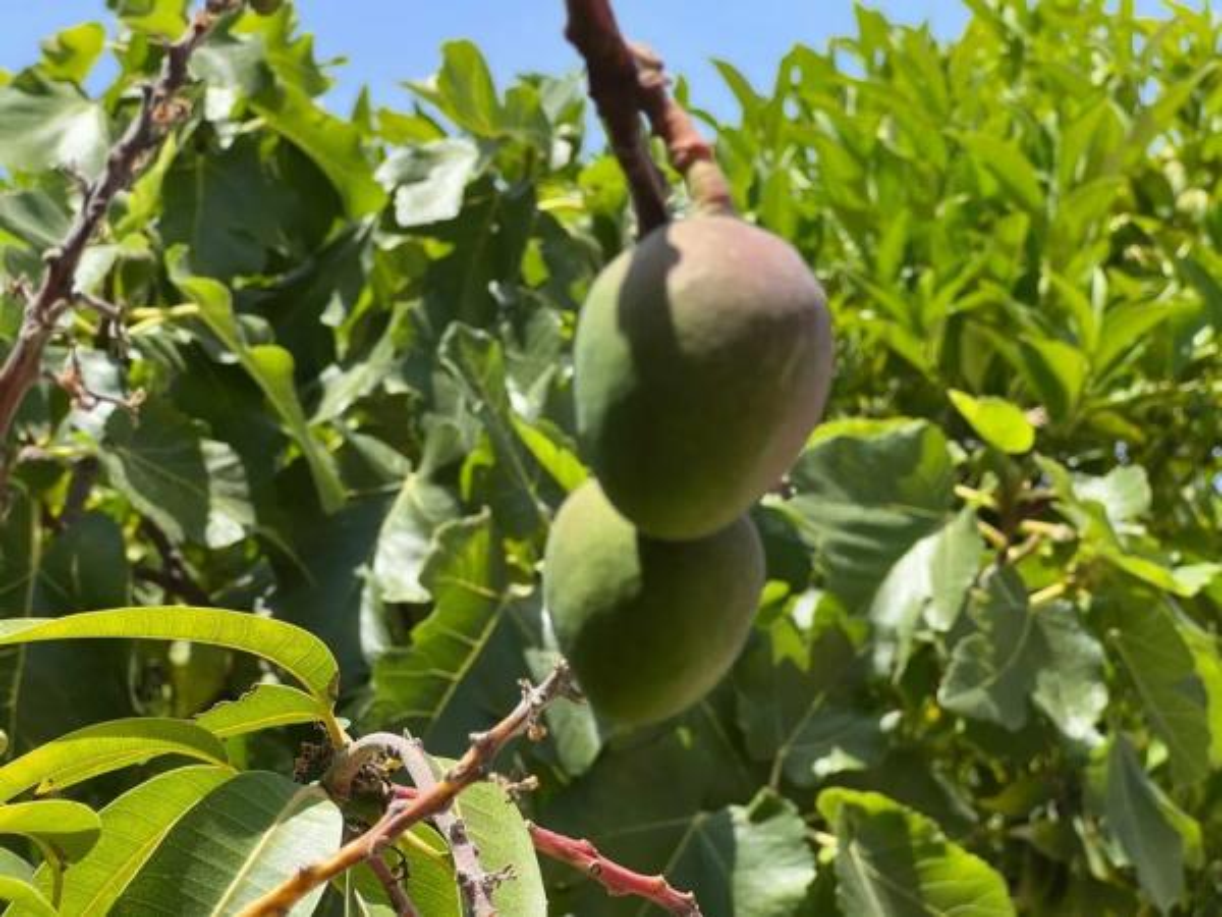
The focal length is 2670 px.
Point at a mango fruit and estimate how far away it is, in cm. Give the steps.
Pixel: (701, 373)
Edges: (656, 536), (738, 219)
Size in the image = √((738 - 656)² + (536 - 219)²) = 327 px
True size ≈ 10.3 cm
Distance from the camera = focal length × true size / size in the image = 2670 × 10.3 / 327 = 84.1 cm
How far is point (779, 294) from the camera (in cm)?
84.3
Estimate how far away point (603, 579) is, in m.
0.920
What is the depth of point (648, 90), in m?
0.822
